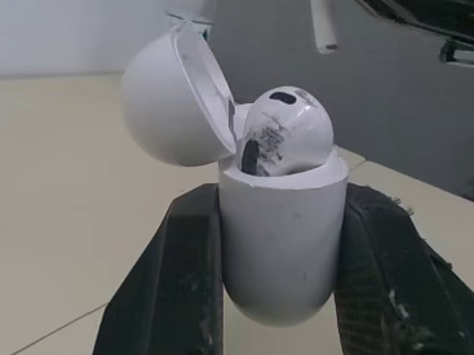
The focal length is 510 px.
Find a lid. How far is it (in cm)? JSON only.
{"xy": [177, 102], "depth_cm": 7.4}
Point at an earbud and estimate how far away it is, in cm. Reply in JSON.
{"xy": [289, 132], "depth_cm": 7.5}
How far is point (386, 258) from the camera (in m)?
0.068
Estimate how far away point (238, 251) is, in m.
0.080
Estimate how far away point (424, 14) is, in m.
0.116
